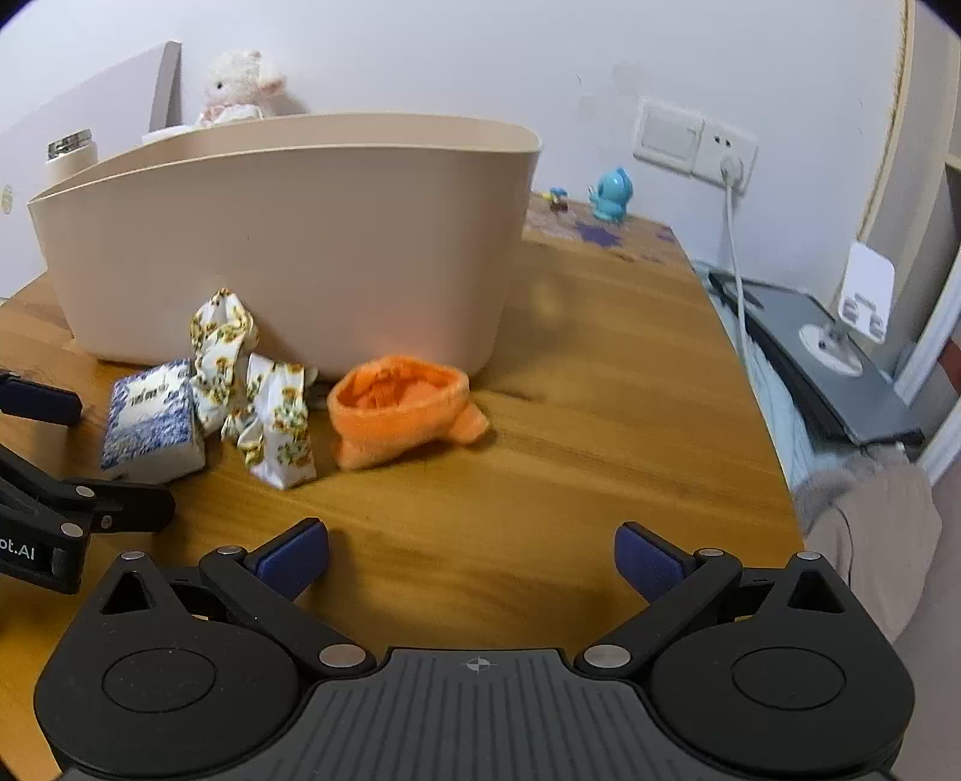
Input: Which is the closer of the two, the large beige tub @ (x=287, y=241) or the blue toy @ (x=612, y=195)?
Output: large beige tub
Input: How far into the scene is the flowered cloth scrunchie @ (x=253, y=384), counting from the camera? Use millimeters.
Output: 150
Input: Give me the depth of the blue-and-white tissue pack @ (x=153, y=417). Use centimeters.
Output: 15.6
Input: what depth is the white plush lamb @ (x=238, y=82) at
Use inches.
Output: 16.6
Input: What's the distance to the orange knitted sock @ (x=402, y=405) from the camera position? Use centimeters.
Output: 16.8
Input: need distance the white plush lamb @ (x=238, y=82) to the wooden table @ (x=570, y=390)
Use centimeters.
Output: 62.0
